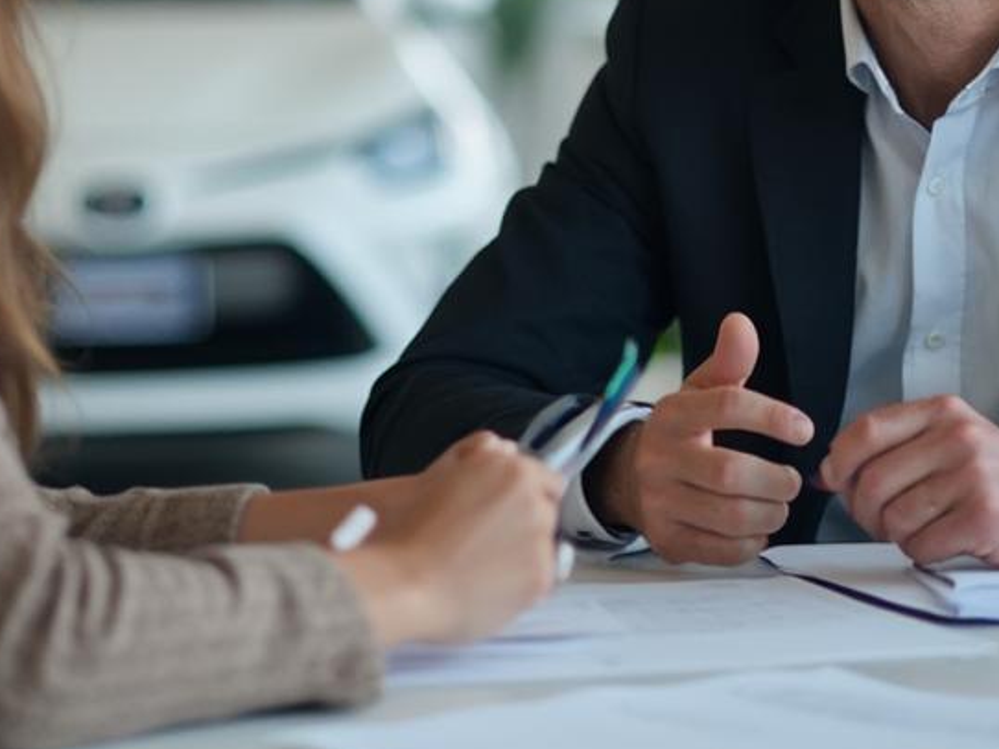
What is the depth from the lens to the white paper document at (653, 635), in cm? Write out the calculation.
Edges: (393, 662), (992, 646)
Actual span across the line of sight ~ 36.0 cm
Span in the image = sqrt((992 - 393)**2 + (662 - 646)**2) = 599 px
Focal length ~ 3020 px
Distance = focal length * actual span / span in the image = 3020 * 36.0 / 599 = 181.5 cm
